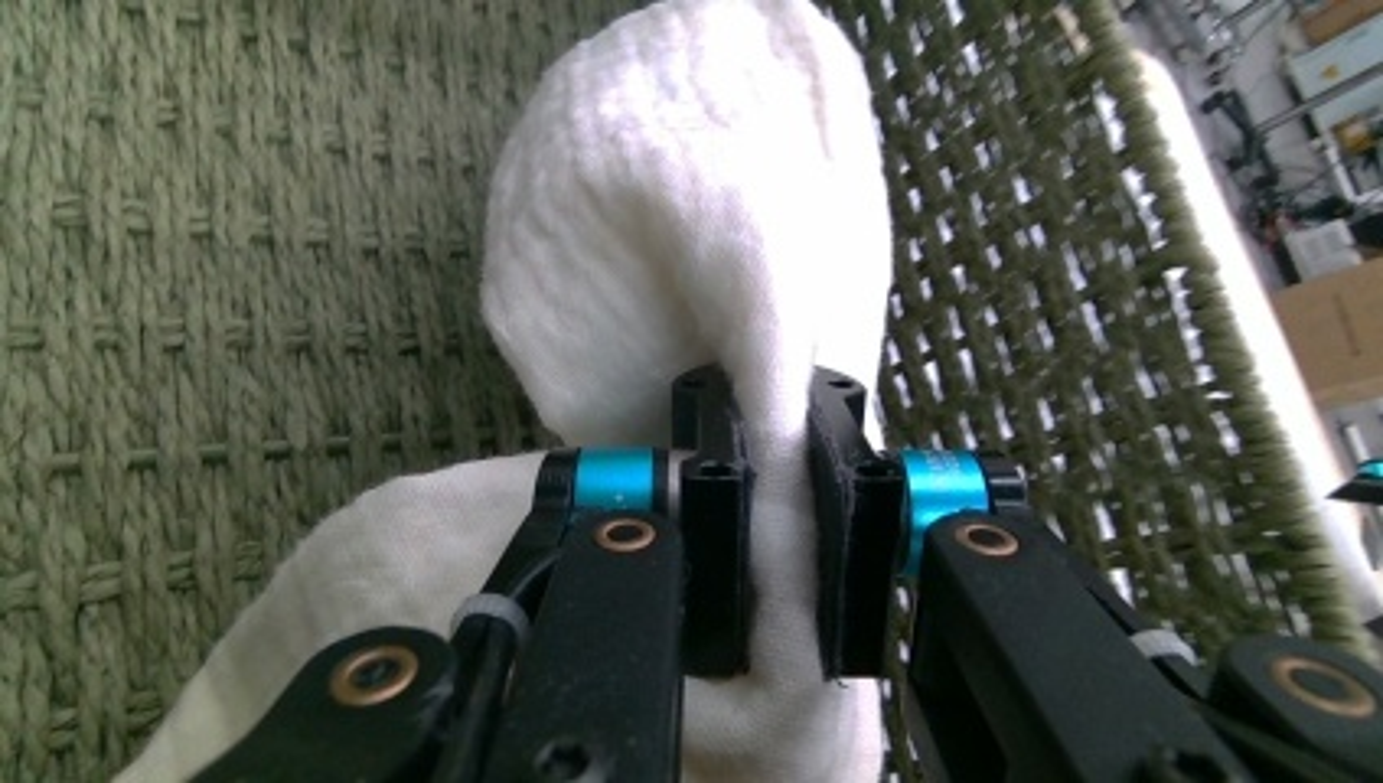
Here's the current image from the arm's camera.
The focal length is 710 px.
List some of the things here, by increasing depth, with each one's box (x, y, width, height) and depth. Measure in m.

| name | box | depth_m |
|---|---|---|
| green woven basket | [0, 0, 1357, 780] | 0.146 |
| brown cardboard box | [1272, 261, 111, 147] | 2.376 |

